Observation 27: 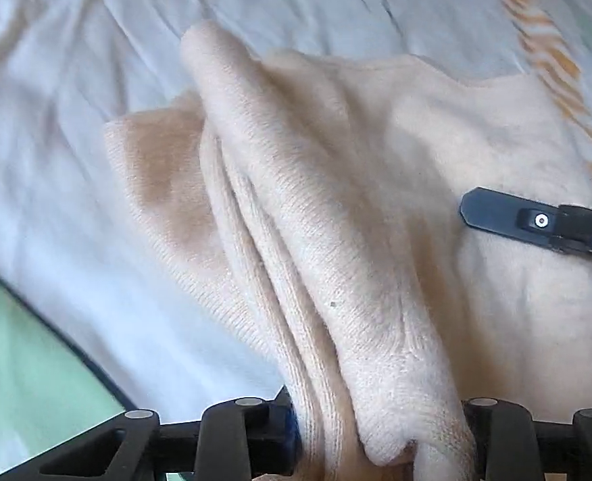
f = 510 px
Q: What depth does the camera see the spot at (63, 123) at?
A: 16.1 centimeters from the camera.
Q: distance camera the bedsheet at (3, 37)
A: Close to 16.8 centimeters.
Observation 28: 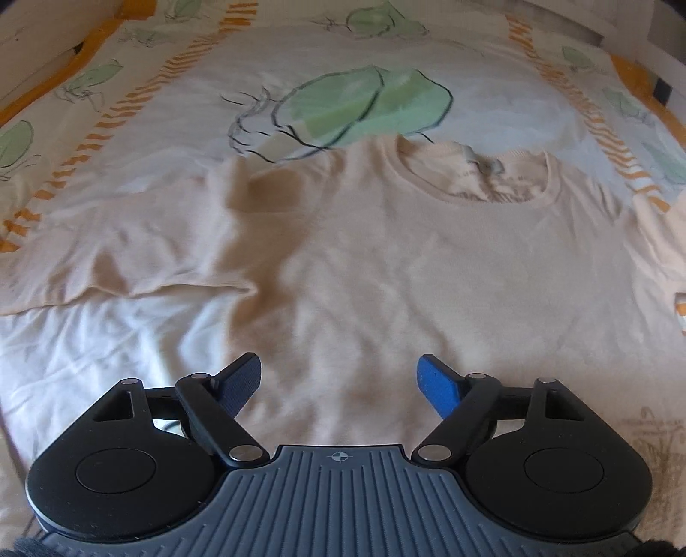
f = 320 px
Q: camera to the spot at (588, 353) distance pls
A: Around 16.0 centimeters.
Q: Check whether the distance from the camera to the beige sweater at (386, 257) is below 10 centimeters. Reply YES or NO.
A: NO.
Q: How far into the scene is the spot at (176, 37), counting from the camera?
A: 56.9 centimeters, roughly.
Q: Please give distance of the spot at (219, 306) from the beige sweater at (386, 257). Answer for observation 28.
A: 11.5 centimeters or so.
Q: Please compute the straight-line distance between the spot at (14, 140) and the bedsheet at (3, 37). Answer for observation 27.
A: That's roughly 5.5 centimeters.
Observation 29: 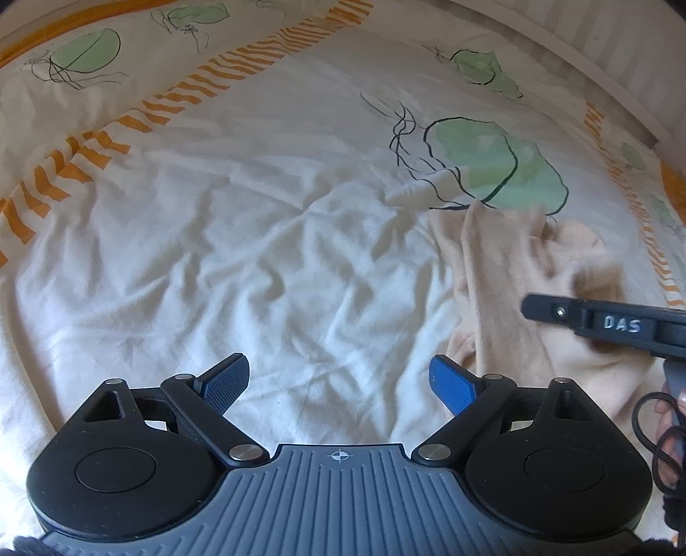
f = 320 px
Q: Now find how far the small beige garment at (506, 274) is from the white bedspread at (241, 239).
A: Close to 21.1 centimeters.
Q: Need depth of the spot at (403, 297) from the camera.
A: Close to 21.4 centimeters.
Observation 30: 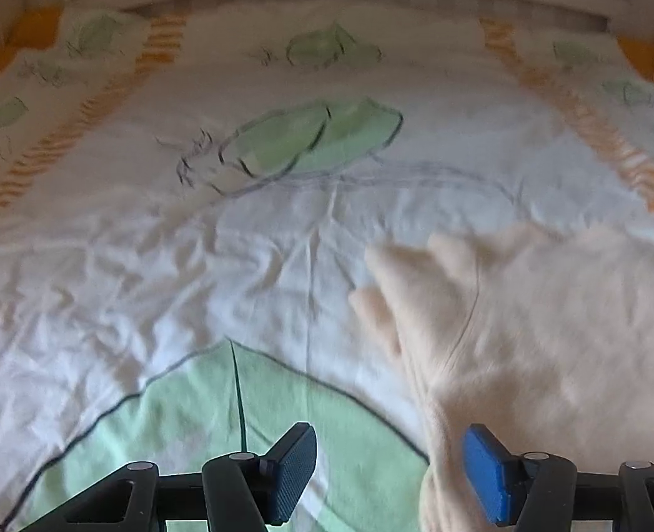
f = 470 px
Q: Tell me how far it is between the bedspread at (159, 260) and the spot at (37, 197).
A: Straight line: 26.9 centimeters.
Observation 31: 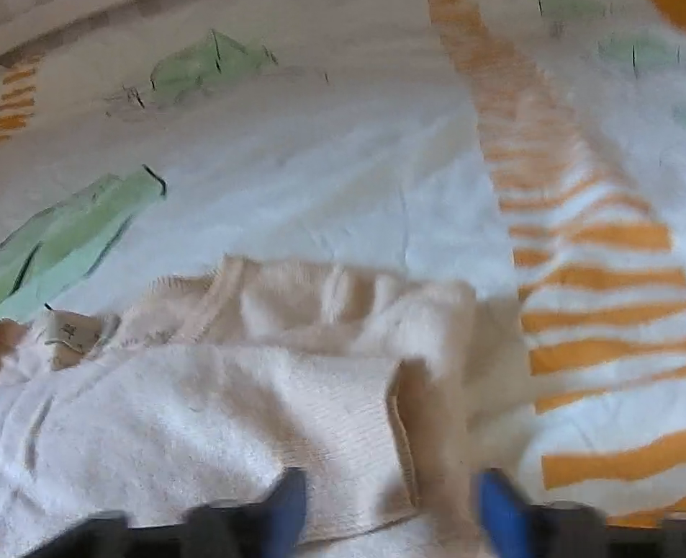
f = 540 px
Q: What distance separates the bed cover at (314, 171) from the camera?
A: The camera is 39.3 centimeters from the bed cover at (314, 171).
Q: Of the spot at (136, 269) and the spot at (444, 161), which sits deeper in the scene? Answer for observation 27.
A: That would be the spot at (444, 161).
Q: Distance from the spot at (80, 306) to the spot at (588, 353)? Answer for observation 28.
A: My estimate is 37.7 centimeters.
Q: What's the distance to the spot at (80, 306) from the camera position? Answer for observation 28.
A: About 19.6 centimeters.
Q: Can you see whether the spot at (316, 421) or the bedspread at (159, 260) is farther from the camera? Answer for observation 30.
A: The bedspread at (159, 260), I'd say.
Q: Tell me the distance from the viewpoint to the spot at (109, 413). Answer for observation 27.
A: About 13.0 centimeters.
